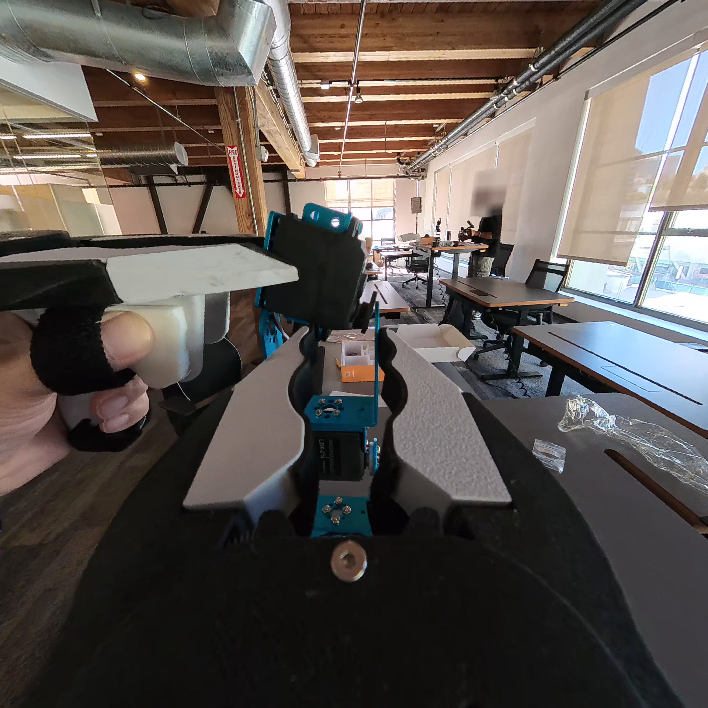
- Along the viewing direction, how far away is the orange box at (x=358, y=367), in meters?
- I'd say 1.381 m.
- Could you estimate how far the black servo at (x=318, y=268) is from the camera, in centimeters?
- 12.7 cm, roughly.
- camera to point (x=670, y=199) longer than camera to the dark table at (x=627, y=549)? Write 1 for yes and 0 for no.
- 1
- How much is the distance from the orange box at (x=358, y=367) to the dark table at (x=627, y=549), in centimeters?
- Estimated: 110.6 cm.
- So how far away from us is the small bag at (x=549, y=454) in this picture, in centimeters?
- I'd estimate 45.0 cm.
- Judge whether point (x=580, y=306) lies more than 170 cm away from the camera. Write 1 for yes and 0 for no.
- 1
